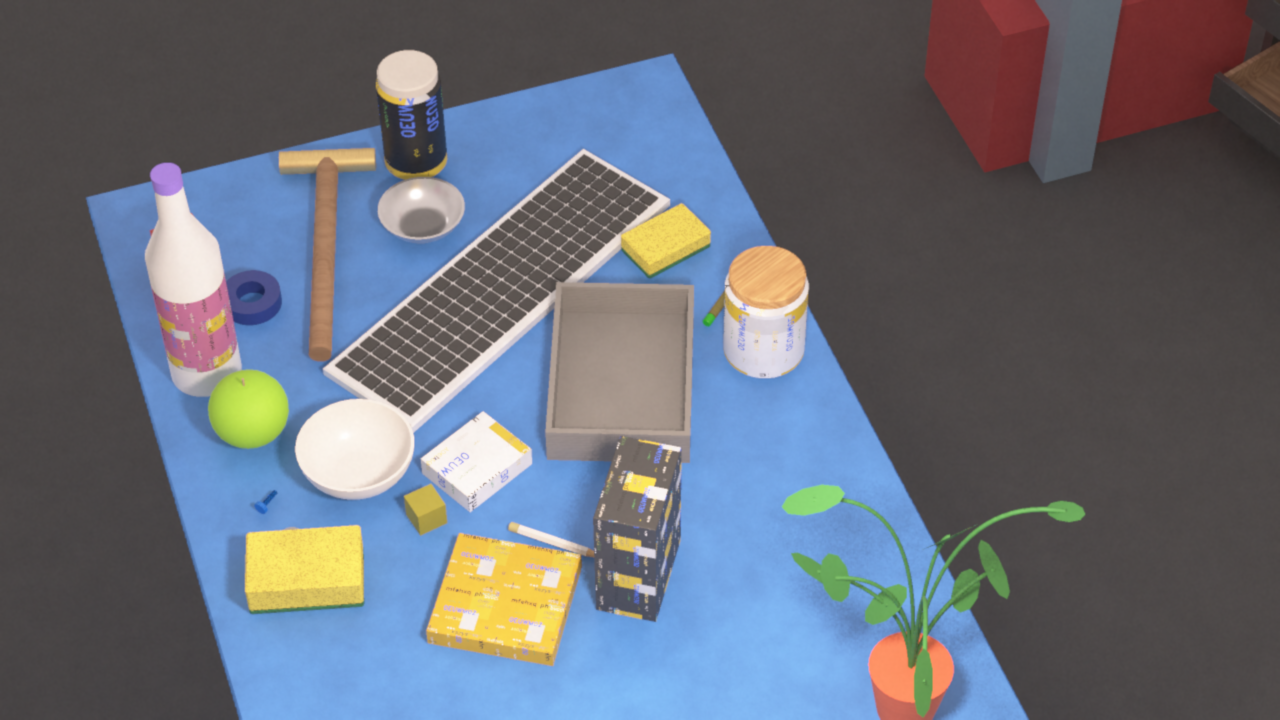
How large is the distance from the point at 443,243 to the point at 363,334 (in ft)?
0.549

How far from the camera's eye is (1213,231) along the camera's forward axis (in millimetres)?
3980

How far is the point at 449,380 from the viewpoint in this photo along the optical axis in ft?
8.950

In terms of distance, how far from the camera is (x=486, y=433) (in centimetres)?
266.7

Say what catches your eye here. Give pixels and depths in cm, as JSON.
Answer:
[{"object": "bowl", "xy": [421, 209], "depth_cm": 291.2}, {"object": "jar", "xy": [765, 312], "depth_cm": 266.6}]

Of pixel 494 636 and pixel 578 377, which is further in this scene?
pixel 578 377

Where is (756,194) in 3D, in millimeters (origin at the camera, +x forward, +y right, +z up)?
(4039, 185, 262)

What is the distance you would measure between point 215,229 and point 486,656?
671 millimetres

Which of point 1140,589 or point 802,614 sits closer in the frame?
point 802,614

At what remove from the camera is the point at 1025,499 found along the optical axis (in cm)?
363.9

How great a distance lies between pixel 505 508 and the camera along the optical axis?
263.7 centimetres

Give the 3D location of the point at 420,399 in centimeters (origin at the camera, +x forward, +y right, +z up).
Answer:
(271.1, -23.4, -4.2)

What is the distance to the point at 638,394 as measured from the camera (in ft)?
8.963

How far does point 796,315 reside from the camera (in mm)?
2684

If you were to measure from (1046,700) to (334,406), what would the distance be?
3.983ft

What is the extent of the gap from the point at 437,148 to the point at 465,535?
540mm

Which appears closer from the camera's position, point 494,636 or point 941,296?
point 494,636

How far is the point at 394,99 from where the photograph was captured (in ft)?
9.351
